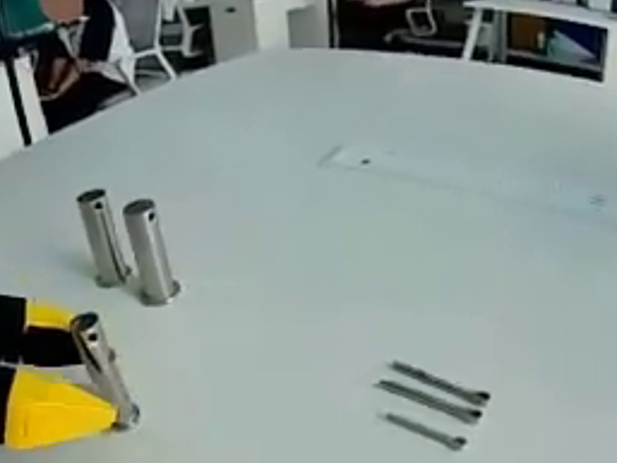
Q: Need to know if point <452, 15> is further from the camera than point <582, 325>.
A: yes
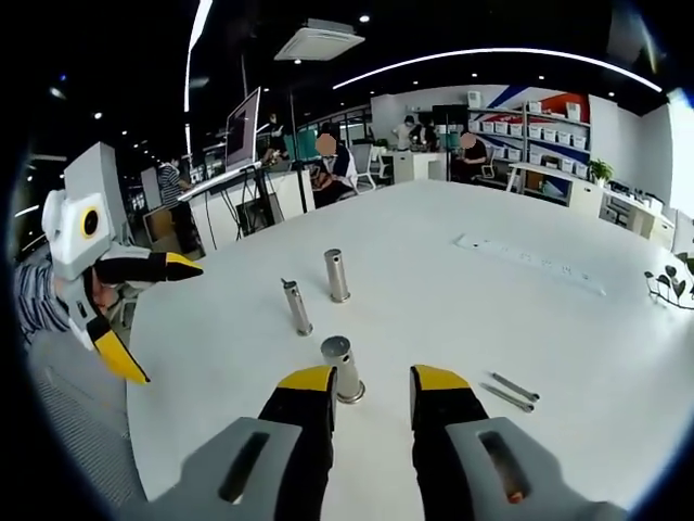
Q: Need to know if point <518, 123> is further from the camera than point <174, 307>.
A: yes
